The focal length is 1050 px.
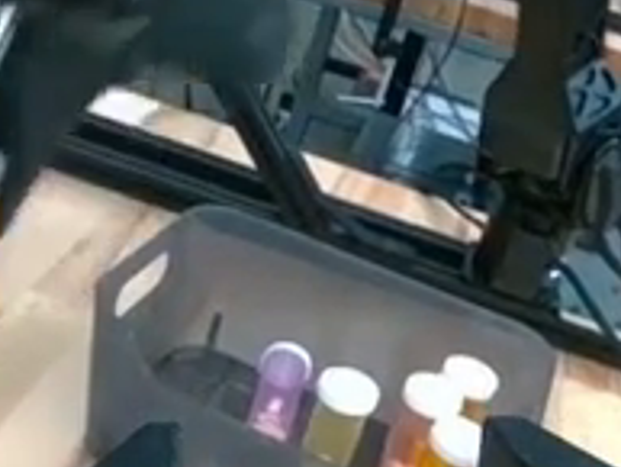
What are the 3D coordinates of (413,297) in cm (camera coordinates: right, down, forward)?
(4.9, 3.1, 51.2)

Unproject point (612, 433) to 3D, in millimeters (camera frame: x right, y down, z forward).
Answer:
(171, 114, 601)

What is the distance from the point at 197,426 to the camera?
417 mm

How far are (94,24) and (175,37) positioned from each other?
28mm

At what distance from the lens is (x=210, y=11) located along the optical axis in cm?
31.7

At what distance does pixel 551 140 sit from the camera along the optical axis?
628 millimetres

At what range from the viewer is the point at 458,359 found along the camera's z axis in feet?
1.629

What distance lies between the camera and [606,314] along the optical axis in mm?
674

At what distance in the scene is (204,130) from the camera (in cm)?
83.7

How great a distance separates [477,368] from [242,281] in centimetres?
12.6

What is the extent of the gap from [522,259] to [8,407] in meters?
0.345

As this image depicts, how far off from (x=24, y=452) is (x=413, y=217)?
1.337ft

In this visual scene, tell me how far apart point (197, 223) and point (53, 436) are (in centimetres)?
12.5

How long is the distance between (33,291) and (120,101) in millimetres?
311

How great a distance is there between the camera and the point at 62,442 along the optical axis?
466 millimetres

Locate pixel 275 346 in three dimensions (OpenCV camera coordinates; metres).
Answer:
(-0.019, 0.057, 0.533)

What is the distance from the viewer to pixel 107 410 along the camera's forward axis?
44.0 cm

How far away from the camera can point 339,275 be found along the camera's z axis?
0.520 meters
